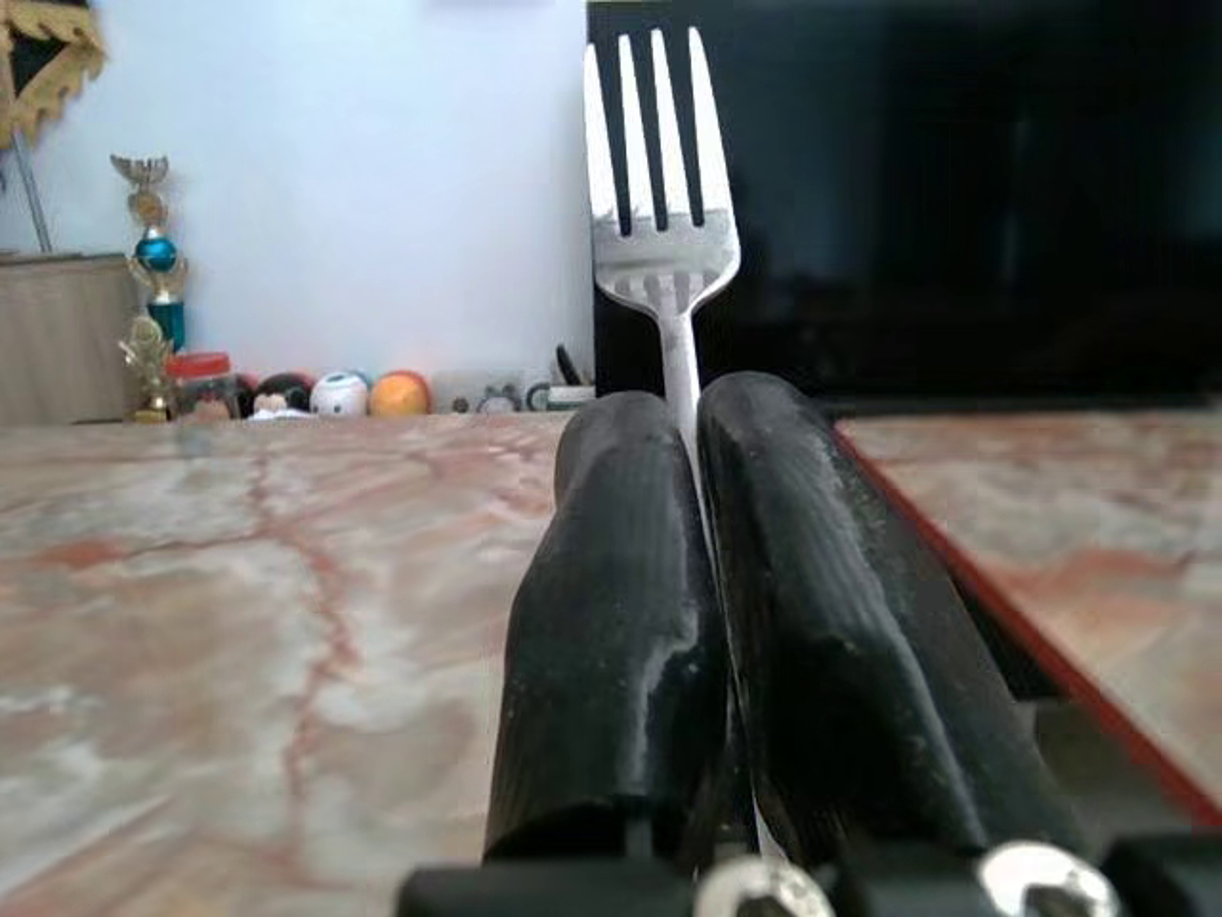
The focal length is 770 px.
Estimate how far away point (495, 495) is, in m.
0.59
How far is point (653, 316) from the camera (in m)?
0.11
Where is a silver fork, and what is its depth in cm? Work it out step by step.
Position in the image: (655, 272)
Edge pixels: (595, 254), (738, 245)
Span in pixels = sqrt((738 - 595)^2 + (254 - 245)^2) = 143 px
Real span: about 2.2 cm
Depth = focal length * real span / span in pixels = 770 * 2.2 / 143 = 11.8 cm
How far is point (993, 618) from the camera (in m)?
0.44
